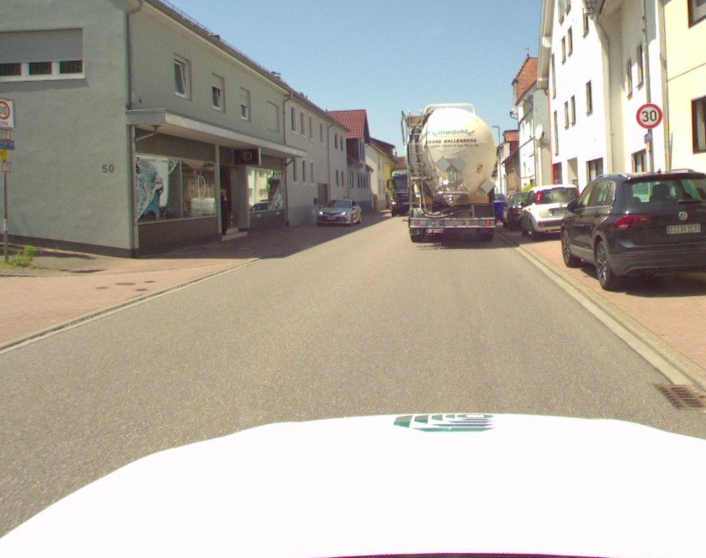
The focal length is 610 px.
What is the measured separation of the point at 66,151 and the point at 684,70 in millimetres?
14961

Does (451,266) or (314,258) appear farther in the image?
(314,258)

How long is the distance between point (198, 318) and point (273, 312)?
3.09 ft

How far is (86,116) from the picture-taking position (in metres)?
16.0

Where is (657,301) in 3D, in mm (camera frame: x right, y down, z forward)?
(3770, 293, 7202)

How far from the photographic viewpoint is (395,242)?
18637 millimetres

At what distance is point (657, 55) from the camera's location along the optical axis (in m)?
13.0

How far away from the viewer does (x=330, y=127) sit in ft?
135

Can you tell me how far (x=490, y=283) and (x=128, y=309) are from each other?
538cm

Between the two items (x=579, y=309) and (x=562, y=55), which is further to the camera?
(x=562, y=55)

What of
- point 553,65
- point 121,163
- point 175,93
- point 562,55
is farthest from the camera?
point 553,65

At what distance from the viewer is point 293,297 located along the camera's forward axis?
9.26 m

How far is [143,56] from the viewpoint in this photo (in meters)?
16.6

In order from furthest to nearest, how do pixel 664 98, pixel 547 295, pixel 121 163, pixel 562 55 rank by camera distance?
pixel 562 55, pixel 121 163, pixel 664 98, pixel 547 295

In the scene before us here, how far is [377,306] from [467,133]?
876 centimetres

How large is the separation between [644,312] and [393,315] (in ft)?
9.71

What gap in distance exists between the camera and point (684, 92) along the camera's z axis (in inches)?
473

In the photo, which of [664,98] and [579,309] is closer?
[579,309]

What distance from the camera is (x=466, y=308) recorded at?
304 inches

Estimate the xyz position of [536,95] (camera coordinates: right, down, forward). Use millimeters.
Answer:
(11419, -11126, 35432)

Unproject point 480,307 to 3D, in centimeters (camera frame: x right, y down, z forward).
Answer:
(166, 35, 772)

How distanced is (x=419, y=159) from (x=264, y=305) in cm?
825

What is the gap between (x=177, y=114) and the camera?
61.1ft
